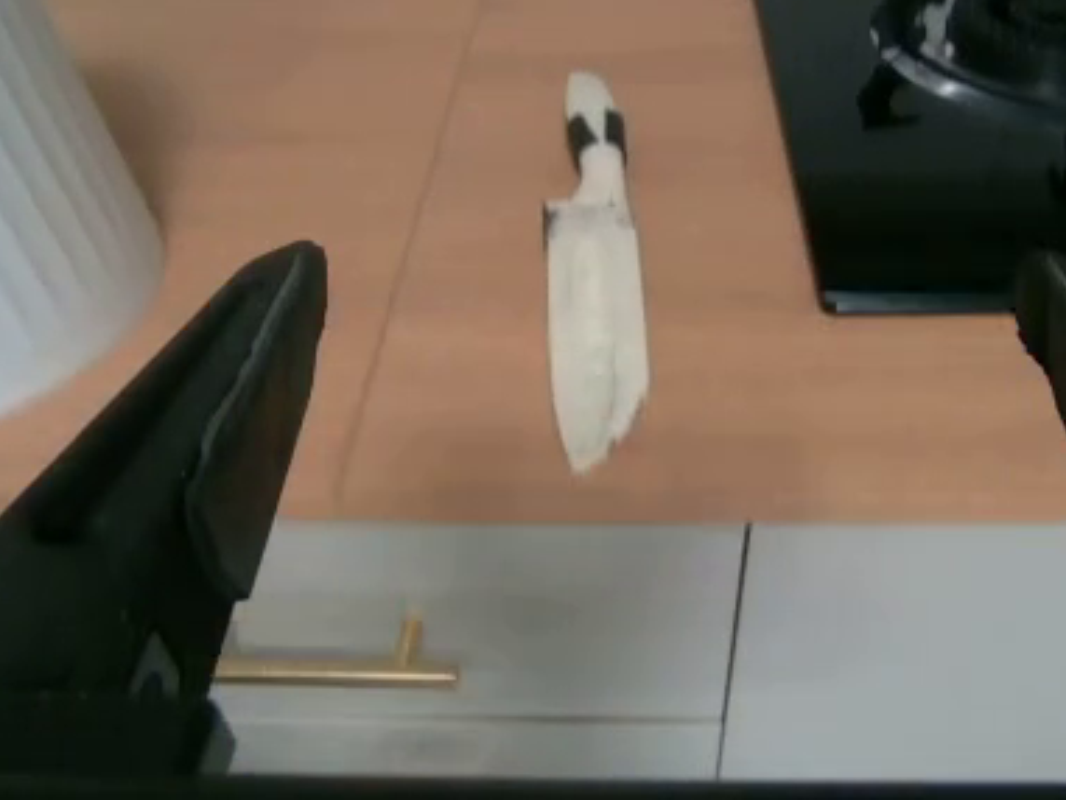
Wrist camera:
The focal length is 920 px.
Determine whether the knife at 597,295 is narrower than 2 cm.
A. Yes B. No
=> B. No
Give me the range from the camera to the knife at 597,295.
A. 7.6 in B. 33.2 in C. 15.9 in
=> C. 15.9 in
